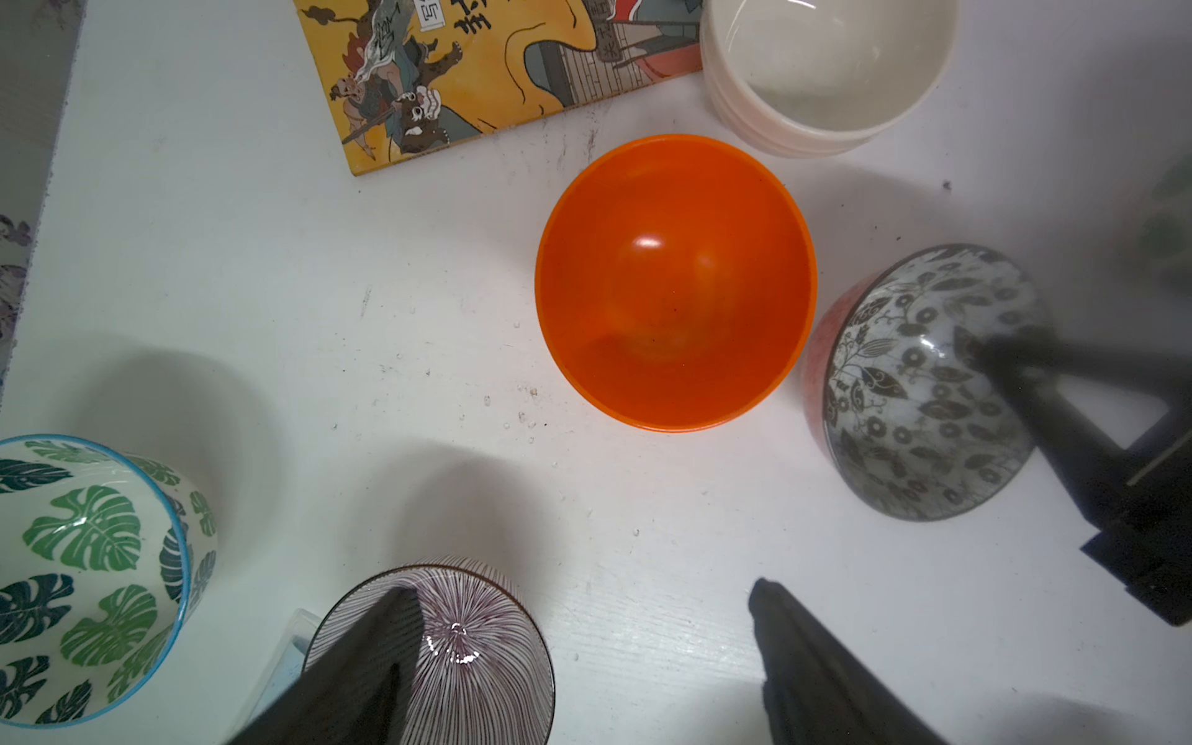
Question: Grasp planning: width of the orange bowl at (677, 254)? Roughly is fine. Tell me briefly.
Answer: Just about 11 cm.

Question: How long would a straight line from the orange bowl at (677, 254) to the patterned bowl at (925, 441) be? Roughly is fine. Tell me briefly.
Answer: Just about 16 cm.

